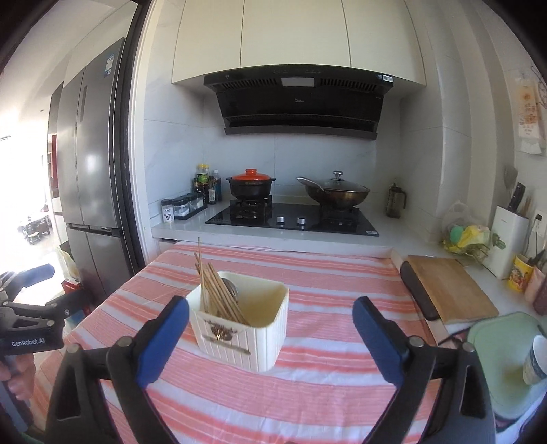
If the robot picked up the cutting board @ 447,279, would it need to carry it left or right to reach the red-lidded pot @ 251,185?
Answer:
left
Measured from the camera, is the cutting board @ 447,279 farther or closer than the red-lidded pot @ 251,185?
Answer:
closer
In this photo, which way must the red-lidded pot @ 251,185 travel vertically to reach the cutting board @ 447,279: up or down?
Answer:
down
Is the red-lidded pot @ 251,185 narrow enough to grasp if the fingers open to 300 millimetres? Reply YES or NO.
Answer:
YES
